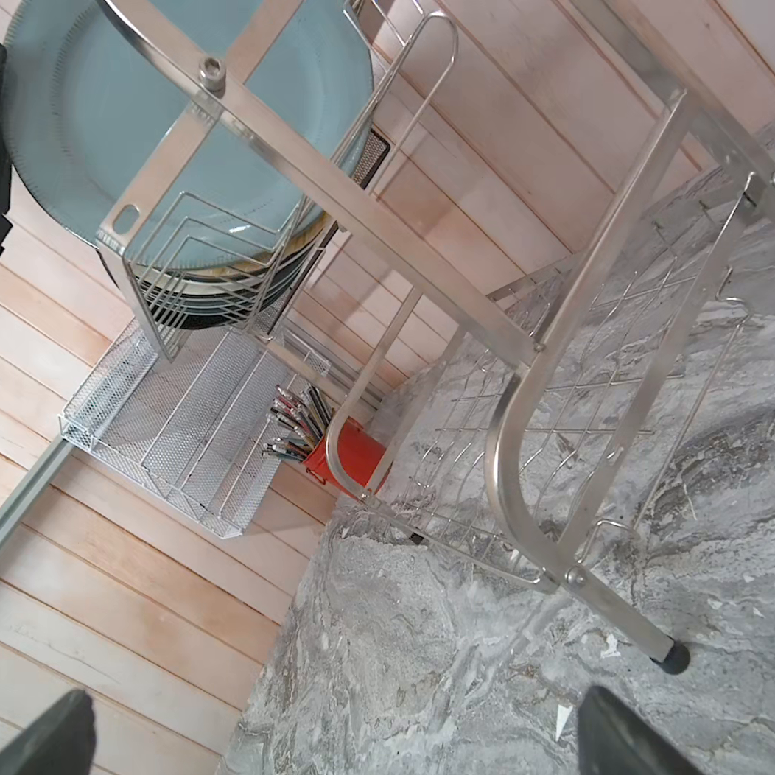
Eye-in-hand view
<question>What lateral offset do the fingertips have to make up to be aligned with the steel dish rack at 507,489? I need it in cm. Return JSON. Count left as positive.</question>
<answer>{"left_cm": -8.3}</answer>
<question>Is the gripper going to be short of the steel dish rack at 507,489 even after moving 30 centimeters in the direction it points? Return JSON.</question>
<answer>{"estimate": false}</answer>
